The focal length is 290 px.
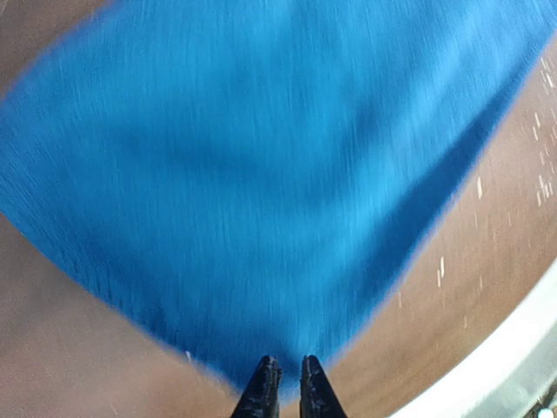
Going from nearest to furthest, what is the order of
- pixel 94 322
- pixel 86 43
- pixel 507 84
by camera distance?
pixel 86 43 → pixel 94 322 → pixel 507 84

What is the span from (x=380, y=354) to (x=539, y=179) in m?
0.179

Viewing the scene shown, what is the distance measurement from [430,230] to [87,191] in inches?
6.23

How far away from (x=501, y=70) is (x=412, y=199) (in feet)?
0.333

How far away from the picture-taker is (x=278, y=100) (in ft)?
0.332

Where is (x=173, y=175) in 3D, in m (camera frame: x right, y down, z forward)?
(-0.040, -0.015, 0.099)

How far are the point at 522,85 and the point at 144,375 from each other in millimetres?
280

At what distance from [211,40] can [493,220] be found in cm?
18.8

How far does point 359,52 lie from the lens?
10.3 cm

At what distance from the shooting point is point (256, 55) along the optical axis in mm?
94

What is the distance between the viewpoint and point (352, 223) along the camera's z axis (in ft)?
0.408

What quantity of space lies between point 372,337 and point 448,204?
0.282 feet

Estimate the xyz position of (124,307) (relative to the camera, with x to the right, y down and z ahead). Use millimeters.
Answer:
(-68, 38, 107)

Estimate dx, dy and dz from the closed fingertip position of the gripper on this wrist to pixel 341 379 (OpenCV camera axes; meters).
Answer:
(0.033, 0.046, 0.066)

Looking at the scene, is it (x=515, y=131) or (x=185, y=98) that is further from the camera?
(x=515, y=131)

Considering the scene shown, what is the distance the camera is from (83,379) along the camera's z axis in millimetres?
111

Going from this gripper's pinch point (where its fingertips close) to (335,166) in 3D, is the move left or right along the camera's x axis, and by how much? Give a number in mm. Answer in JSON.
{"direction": "right", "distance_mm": 19}

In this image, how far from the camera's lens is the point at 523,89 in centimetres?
13.7

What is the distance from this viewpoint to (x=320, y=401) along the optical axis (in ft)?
0.210

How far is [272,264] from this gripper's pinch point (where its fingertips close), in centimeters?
4.3

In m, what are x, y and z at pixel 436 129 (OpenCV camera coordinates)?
(0.072, -0.042, 0.123)

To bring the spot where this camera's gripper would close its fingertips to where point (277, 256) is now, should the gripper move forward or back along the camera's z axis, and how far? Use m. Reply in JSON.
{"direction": "forward", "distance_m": 0.025}

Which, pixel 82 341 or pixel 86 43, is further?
pixel 82 341

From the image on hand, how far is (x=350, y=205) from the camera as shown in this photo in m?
0.121

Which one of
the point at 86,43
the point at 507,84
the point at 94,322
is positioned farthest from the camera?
the point at 507,84

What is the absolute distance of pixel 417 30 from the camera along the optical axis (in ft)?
0.340
